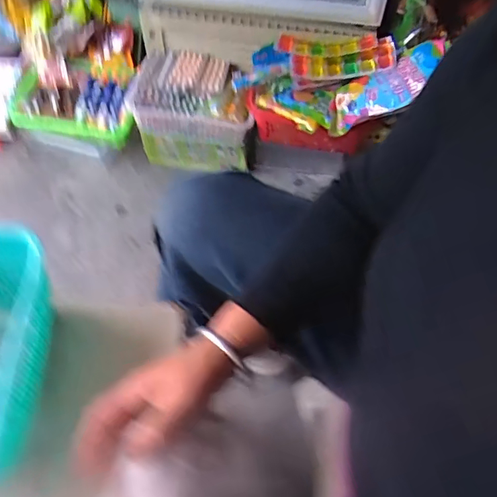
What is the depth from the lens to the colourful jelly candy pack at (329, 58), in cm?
98.1
